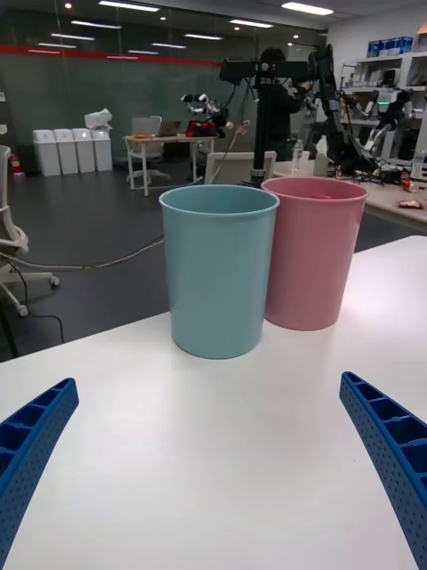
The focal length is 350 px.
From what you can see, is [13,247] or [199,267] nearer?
[199,267]

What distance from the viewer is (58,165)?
19.006 feet

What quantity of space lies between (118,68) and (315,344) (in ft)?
23.00

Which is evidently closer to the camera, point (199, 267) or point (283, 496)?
point (283, 496)

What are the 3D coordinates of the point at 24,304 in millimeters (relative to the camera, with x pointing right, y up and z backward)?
(-1190, -110, -2203)

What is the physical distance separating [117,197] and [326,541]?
4.89 meters

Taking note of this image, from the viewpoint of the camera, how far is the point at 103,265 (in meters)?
2.60

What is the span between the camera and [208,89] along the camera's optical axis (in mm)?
7028

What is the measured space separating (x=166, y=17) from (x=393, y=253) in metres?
7.22

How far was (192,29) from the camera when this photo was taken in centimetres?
647.2

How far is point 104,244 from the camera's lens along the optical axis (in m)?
3.18

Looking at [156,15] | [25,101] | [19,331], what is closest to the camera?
[19,331]

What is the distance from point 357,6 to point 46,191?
6.27 meters

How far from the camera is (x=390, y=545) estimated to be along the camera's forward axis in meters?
0.29

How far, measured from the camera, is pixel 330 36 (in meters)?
7.25

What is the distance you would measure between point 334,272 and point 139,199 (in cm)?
437.9

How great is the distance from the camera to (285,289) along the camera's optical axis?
559mm

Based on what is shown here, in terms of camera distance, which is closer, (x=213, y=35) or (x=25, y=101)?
(x=25, y=101)

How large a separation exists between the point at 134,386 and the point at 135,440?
90 mm

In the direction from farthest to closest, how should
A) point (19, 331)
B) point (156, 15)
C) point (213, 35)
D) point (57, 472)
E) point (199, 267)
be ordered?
point (213, 35) → point (156, 15) → point (19, 331) → point (199, 267) → point (57, 472)

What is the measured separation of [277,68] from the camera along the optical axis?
34.84 inches

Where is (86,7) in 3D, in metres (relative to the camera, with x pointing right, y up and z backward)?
(-2.009, 4.478, -5.548)

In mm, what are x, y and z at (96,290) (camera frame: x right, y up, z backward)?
(-794, -27, -2397)
